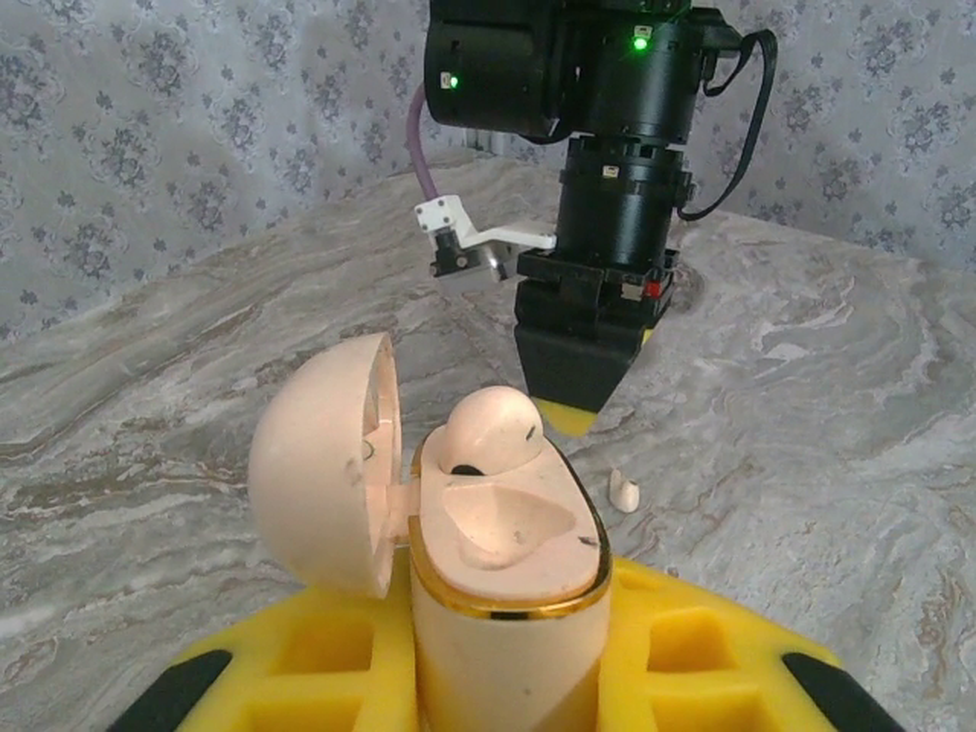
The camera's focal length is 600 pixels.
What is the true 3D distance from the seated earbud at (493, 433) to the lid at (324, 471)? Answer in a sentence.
The 3D distance between the seated earbud at (493, 433) and the lid at (324, 471) comes to 0.022 m.
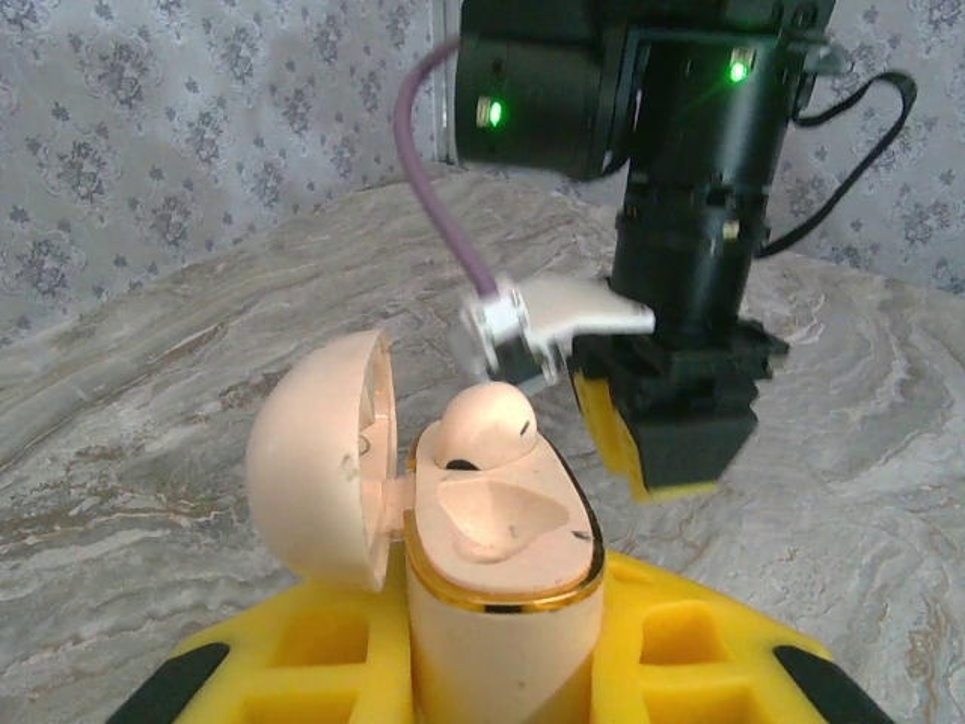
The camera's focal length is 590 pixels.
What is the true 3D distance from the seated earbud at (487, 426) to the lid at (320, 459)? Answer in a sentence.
The 3D distance between the seated earbud at (487, 426) and the lid at (320, 459) comes to 0.021 m.
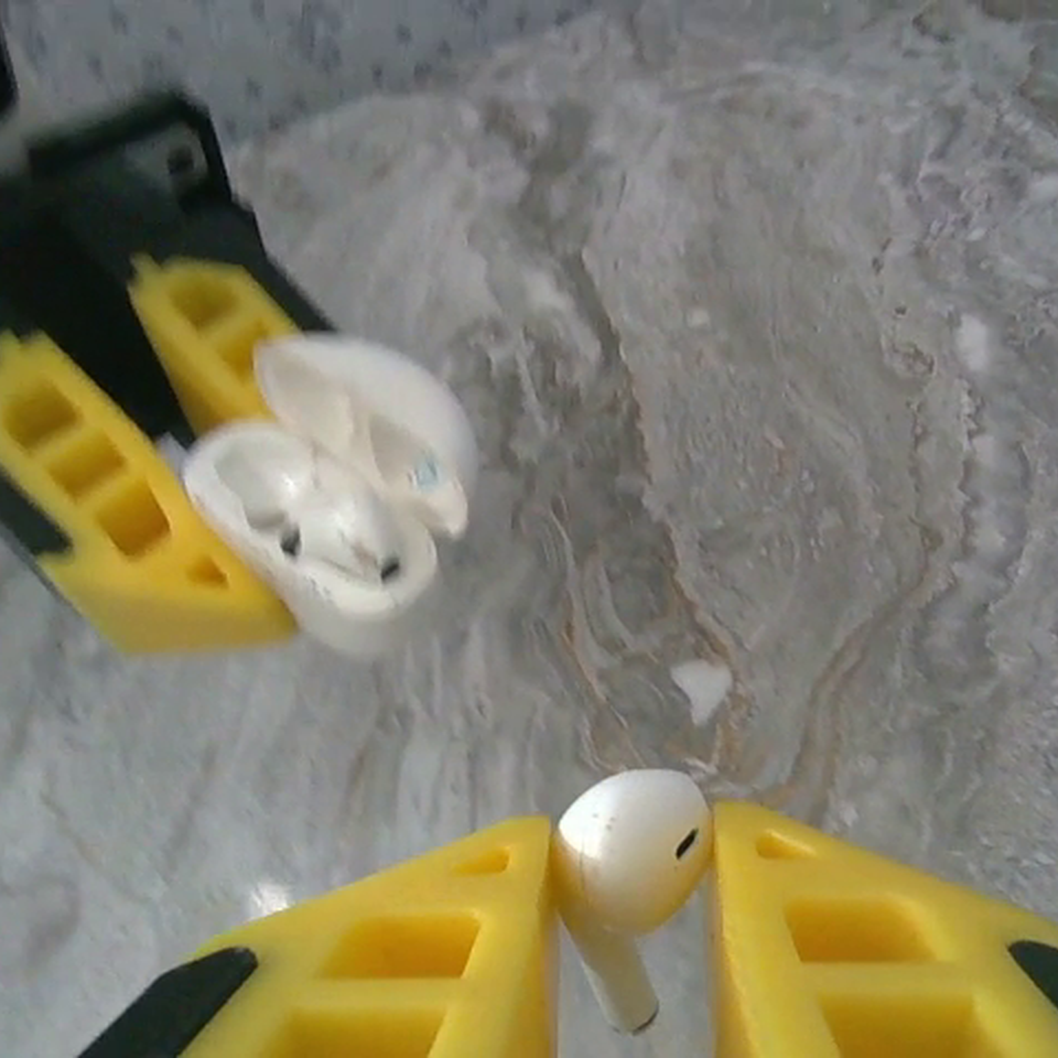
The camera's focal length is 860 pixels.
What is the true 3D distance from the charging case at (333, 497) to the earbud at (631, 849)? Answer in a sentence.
The 3D distance between the charging case at (333, 497) and the earbud at (631, 849) comes to 0.082 m.
